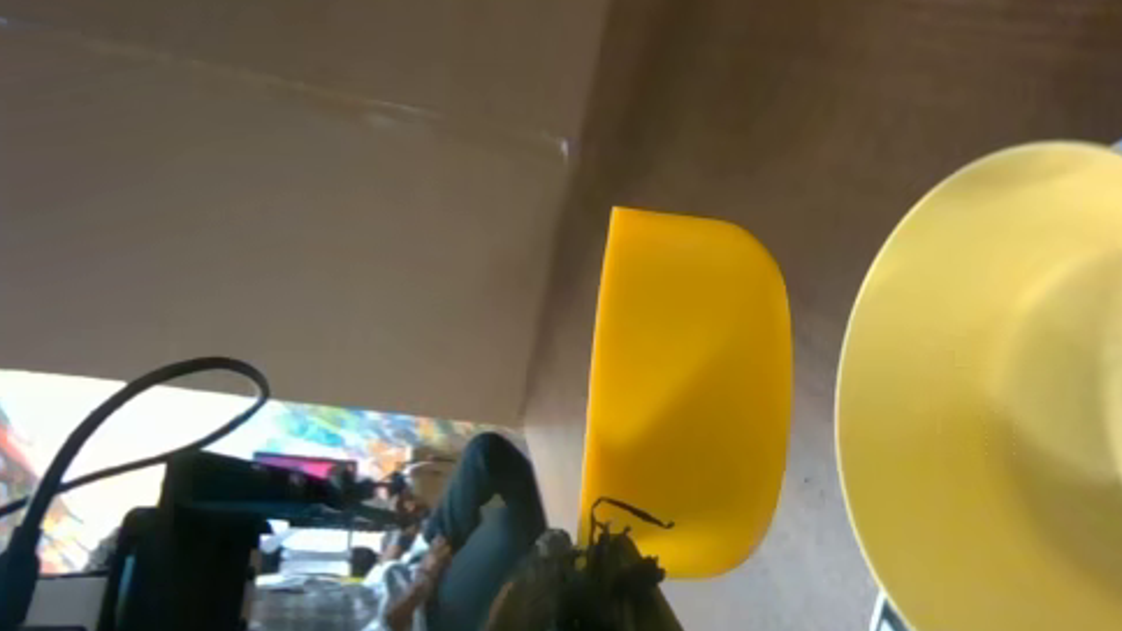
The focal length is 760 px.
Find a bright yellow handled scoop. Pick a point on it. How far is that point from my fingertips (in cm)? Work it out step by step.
Where the fingertips would meet: at (592, 570), depth ≈ 9.5 cm
Bright yellow handled scoop: at (689, 360), depth ≈ 12.1 cm
Ahead = object depth - fingertip depth = 12.1 - 9.5 = 2.6 cm
Right of the fingertips ≈ 1.6 cm
Down from the fingertips ≈ -2.4 cm
Straight-line distance = √(ahead² + right² + down²) = √(2.6² + 1.6² + (-2.4)²) = 3.9 cm
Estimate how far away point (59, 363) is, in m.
0.924
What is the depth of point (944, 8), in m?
0.327
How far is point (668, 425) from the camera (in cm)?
11.9
